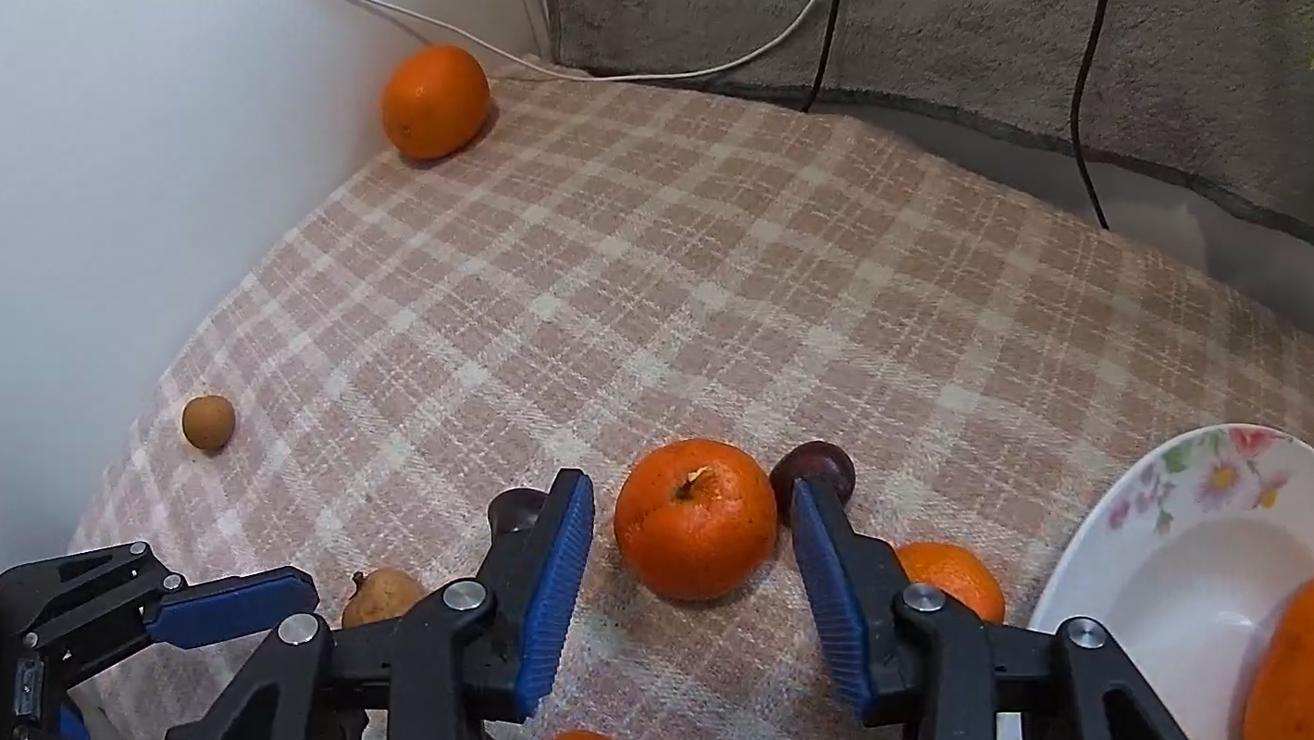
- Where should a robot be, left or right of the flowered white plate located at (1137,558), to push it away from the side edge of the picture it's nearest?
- Right
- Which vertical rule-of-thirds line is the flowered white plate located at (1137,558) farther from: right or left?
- Left
